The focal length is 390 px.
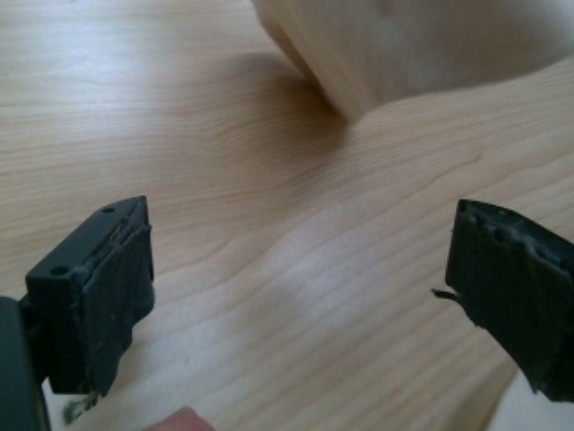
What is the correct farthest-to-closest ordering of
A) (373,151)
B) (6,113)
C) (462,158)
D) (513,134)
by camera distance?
(513,134) > (462,158) > (373,151) > (6,113)

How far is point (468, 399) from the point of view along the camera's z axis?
0.426ft

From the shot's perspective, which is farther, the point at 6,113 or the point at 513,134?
the point at 513,134

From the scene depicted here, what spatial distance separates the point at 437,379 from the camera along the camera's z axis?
130 mm

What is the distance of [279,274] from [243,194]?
35mm

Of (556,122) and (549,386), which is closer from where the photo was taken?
(549,386)

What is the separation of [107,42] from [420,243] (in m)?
0.17

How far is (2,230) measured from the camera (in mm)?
111

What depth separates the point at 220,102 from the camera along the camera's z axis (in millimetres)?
177

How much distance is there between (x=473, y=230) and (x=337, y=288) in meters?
0.06

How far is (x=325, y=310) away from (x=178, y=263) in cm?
5.1

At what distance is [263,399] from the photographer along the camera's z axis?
109 millimetres

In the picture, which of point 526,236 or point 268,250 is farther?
point 268,250

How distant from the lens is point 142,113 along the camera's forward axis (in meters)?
0.16

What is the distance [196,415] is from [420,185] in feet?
0.45

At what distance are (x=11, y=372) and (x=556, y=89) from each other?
1.226 feet

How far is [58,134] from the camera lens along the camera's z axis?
0.14 metres

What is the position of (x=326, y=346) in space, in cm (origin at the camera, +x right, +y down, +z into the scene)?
(1.2, 4.1, 12.4)

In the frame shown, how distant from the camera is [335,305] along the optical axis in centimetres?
13.4

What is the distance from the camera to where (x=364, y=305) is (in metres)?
0.14

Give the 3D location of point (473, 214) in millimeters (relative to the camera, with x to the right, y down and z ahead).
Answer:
(41, 0, 89)

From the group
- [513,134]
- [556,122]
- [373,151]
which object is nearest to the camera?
[373,151]

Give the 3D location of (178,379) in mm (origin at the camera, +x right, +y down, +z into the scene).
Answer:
(-29, 44, 104)
